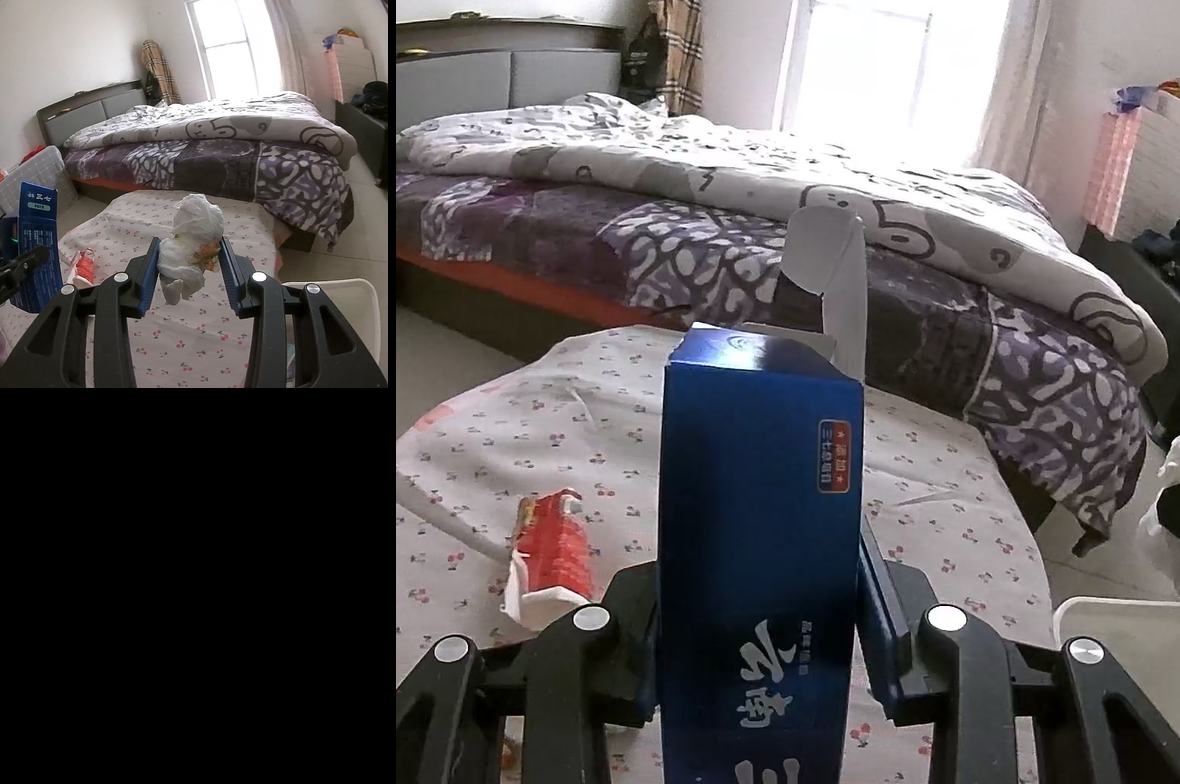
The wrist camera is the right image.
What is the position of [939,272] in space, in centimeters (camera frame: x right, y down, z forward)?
(21.8, -17.3, 64.7)

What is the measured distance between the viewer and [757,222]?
0.706m

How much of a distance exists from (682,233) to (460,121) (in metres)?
1.237

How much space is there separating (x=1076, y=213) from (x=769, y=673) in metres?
2.630

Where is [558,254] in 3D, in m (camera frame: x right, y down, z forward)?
(-0.362, -0.223, 0.678)

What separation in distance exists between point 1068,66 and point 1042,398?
7.409ft

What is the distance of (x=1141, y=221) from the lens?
150.5cm

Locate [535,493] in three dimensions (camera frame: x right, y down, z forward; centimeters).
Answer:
(-20.2, 8.0, 34.2)

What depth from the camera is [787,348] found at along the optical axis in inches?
4.32

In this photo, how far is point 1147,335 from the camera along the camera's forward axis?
0.570m

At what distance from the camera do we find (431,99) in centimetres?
105.6

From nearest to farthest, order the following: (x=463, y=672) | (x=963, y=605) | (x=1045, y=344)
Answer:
1. (x=463, y=672)
2. (x=963, y=605)
3. (x=1045, y=344)

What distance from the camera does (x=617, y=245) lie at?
2.117 ft

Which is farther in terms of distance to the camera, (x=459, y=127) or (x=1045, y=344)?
(x=459, y=127)

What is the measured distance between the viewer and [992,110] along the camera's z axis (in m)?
1.899

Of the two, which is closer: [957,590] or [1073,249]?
[957,590]

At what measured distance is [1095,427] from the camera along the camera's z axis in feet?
1.654

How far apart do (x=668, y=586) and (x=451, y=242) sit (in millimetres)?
1030

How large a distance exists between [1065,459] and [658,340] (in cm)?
51.8

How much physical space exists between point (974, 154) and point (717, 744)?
8.323ft

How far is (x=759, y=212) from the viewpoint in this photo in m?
0.718

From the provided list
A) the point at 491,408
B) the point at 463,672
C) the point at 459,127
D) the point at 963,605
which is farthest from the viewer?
the point at 459,127
